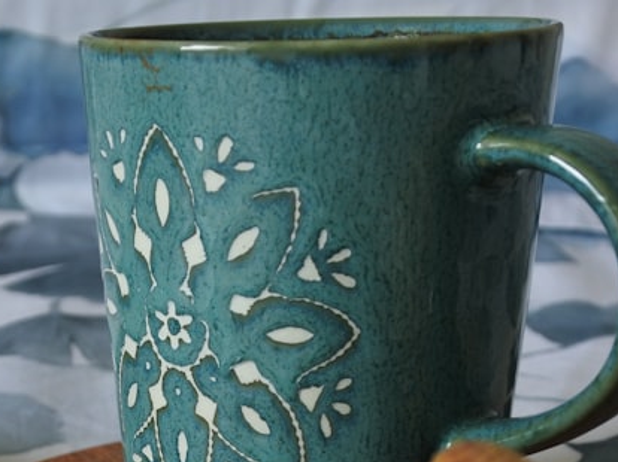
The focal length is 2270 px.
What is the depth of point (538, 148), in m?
0.412
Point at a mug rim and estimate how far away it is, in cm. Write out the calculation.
Pixel: (312, 35)
Opposite edges: (79, 39), (559, 26)
Apparent size = sqrt((559 - 79)^2 + (39 - 26)^2) = 480 px
Real size: about 9.8 cm
Depth = focal length * real size / apparent size = 2270 * 9.8 / 480 = 46.3 cm
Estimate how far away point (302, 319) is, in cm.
42.8
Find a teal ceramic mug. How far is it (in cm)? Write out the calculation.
Pixel: (341, 260)
Opposite edges: (117, 358), (609, 143)
Apparent size = sqrt((609 - 117)^2 + (358 - 143)^2) = 537 px
Real size: about 10.2 cm
Depth = focal length * real size / apparent size = 2270 * 10.2 / 537 = 43.1 cm
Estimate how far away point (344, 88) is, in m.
0.412
